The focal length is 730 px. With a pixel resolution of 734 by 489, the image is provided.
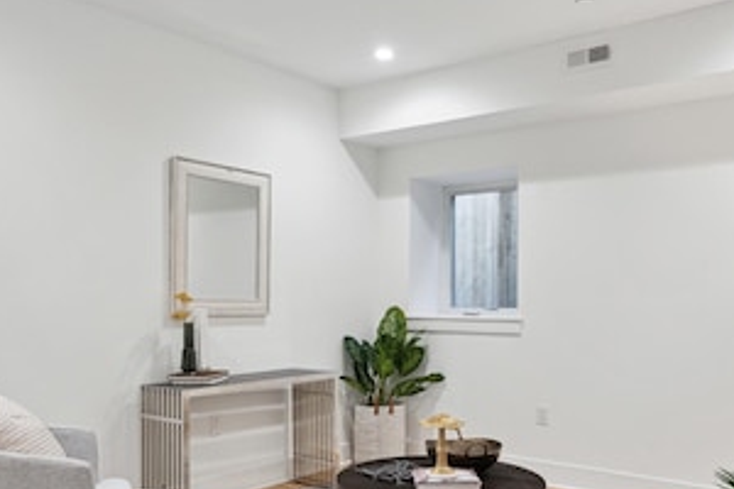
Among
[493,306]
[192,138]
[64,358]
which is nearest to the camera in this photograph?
[64,358]

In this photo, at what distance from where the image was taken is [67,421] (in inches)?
143

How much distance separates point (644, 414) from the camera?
4311 millimetres

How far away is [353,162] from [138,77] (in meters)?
1.84

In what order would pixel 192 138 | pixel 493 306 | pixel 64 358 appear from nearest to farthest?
pixel 64 358 < pixel 192 138 < pixel 493 306

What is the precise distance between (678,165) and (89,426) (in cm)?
360

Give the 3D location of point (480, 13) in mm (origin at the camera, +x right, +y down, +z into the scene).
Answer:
(605, -1215, 3950)

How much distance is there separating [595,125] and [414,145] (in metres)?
1.39

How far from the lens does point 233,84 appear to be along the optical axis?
4.62 m

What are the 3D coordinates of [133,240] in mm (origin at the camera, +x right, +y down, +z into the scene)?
(-1265, -12, 3993)

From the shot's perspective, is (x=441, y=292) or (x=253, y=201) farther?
(x=441, y=292)

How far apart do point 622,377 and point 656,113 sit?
161 cm

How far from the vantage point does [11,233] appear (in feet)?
11.3

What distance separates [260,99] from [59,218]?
5.34 ft

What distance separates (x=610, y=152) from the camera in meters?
4.59

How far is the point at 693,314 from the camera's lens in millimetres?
4192

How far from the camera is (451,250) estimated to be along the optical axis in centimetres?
568

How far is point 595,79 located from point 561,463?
93.8 inches

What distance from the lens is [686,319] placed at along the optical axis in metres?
4.21

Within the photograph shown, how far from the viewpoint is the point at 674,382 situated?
13.8ft

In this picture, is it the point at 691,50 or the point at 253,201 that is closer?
the point at 691,50

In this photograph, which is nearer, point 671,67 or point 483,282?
point 671,67

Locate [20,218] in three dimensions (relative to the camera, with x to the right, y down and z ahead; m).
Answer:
(-1.63, -0.11, 3.48)
